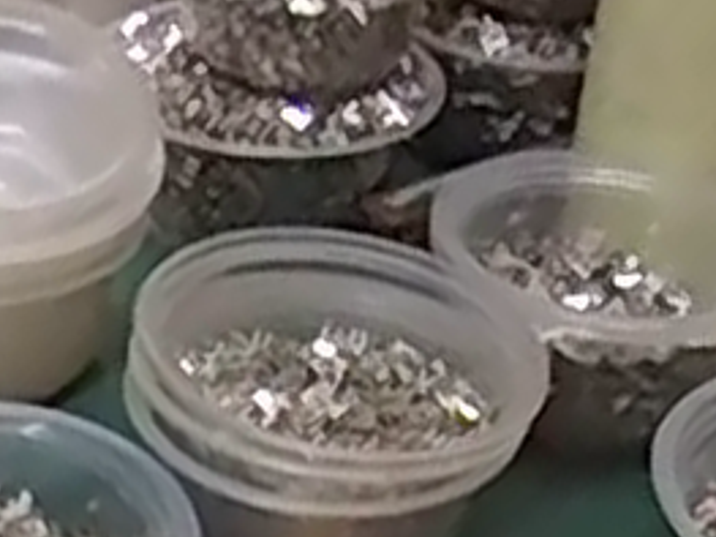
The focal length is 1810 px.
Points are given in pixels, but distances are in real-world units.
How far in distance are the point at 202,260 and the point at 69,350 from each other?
106mm

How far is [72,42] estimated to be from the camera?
23.62 inches

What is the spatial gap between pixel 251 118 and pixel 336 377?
134 mm

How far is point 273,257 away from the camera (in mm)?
557

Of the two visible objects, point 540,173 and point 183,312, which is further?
point 540,173

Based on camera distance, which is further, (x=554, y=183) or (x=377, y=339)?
(x=554, y=183)

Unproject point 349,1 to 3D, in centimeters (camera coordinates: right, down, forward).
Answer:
(-0.3, -9.5, 65.3)

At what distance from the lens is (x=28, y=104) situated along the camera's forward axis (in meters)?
0.615

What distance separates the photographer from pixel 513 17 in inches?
29.46

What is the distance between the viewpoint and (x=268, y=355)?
55.1 centimetres

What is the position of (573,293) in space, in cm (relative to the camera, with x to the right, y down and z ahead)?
(7.6, 0.9, 64.4)

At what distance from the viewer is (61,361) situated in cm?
62.9

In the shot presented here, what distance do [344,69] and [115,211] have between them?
0.120m

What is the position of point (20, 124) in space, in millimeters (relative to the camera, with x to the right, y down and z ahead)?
(-115, -49, 616)

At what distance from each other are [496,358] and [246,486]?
10.0 cm

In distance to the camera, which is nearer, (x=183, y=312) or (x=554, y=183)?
(x=183, y=312)

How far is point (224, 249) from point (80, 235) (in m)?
0.057

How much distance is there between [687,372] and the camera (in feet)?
1.913

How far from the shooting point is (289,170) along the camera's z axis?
2.181ft

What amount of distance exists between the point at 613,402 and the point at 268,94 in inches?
7.05

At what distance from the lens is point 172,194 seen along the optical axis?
66.9 centimetres
